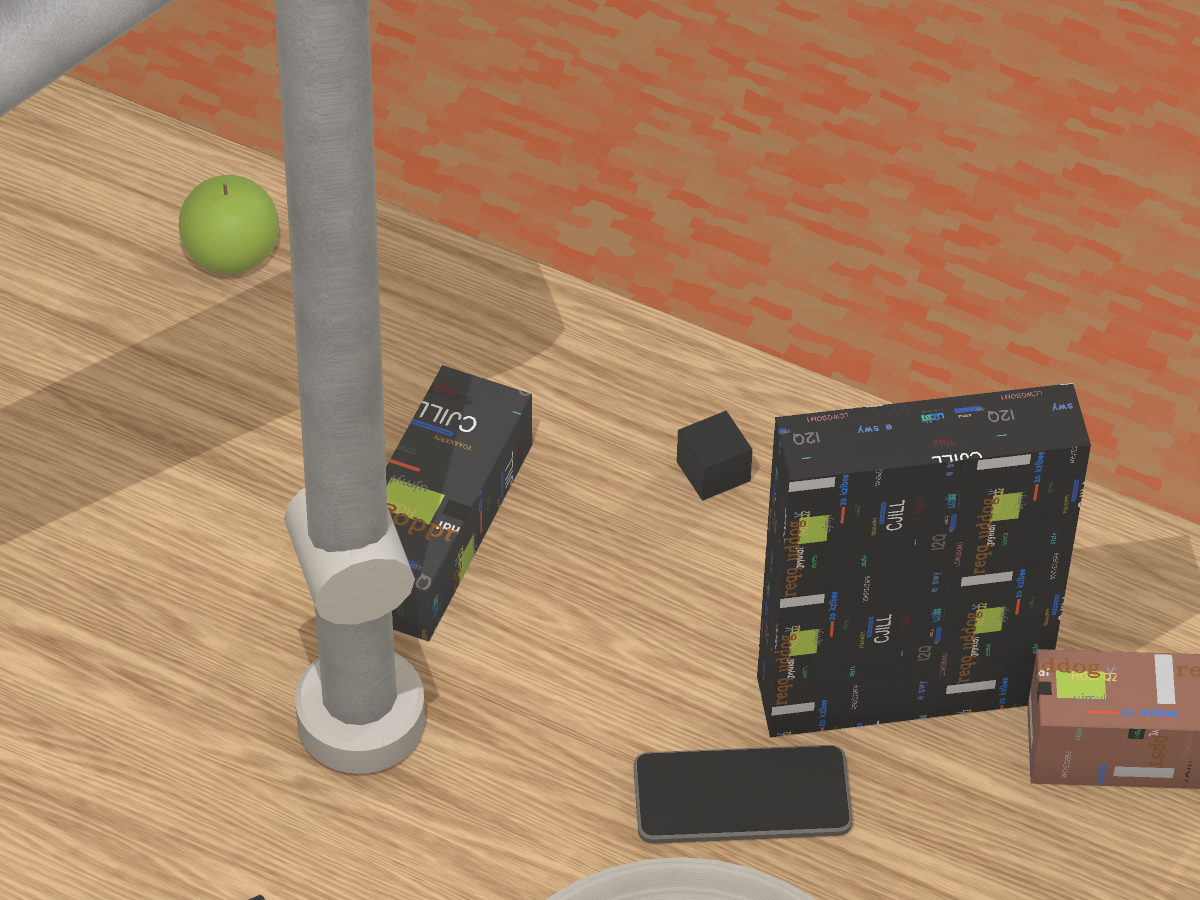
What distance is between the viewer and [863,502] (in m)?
2.433

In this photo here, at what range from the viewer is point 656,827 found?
2.574 metres

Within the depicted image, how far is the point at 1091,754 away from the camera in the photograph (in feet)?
8.452

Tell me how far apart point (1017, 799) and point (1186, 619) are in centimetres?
19.3

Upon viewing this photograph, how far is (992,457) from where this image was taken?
7.927 feet

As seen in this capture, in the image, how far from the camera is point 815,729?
262.7cm

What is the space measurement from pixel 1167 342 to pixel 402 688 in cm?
139.9

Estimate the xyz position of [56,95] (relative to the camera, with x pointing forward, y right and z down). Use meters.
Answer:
(2.979, -0.412, -0.268)

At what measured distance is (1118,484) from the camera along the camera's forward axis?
145.49 inches

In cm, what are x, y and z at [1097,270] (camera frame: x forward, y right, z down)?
(385.7, 48.8, -17.6)

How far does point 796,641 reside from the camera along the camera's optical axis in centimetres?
254.2

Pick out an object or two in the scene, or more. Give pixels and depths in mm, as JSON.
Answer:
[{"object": "block", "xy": [714, 455], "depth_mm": 2724}, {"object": "box", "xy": [917, 556], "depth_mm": 2487}]

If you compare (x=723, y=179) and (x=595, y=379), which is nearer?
(x=595, y=379)

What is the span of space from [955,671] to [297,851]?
448 millimetres

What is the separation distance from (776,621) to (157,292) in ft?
1.937

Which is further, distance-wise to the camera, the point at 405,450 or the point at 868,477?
the point at 405,450

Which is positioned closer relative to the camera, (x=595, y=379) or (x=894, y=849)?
(x=894, y=849)

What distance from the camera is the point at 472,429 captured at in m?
2.710
